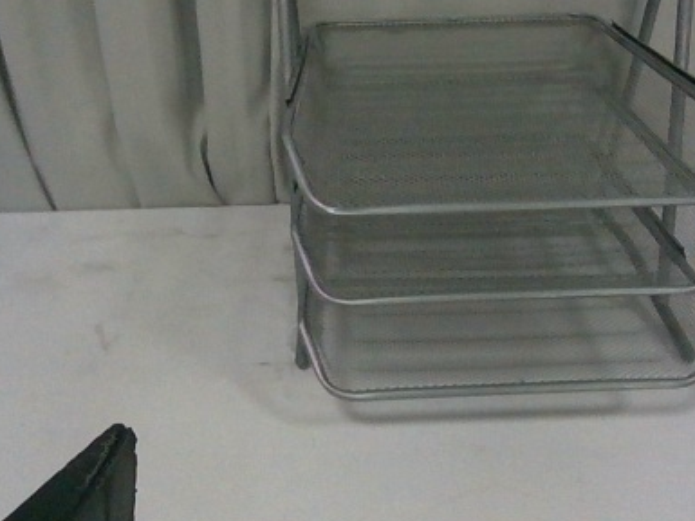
Quick one: how much further out is point (334, 33) than point (533, 363), in centimeters? Number only.

12.9

depth from camera for point (367, 56)
Use centimeters. Number only.

66.1

What's the depth to point (625, 487), in centimeters? Number only.

42.1

Depth estimate for point (250, 69), please. Use centimeters. Number only.

65.2

the camera and point (9, 136) less than 31 cm apart?

No

Measure the straight-line distance from point (9, 136) to point (367, 56). Use centimeters. Number only.

35.1

